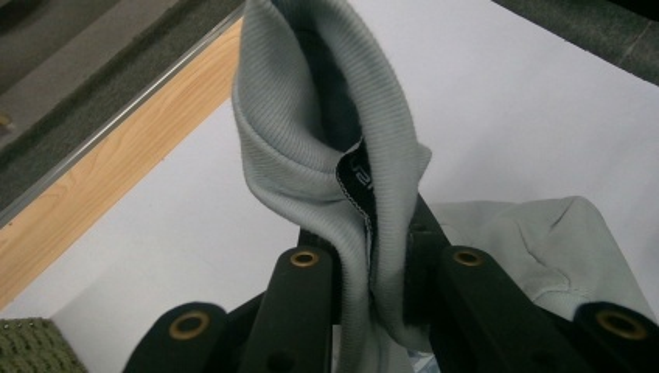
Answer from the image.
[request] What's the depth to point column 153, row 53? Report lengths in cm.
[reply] About 119 cm
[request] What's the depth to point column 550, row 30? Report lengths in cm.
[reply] About 113 cm
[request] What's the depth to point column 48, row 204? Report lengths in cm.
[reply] About 39 cm
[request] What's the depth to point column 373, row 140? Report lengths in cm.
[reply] About 7 cm
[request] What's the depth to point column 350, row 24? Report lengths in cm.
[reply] About 7 cm
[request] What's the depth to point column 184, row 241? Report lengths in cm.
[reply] About 34 cm
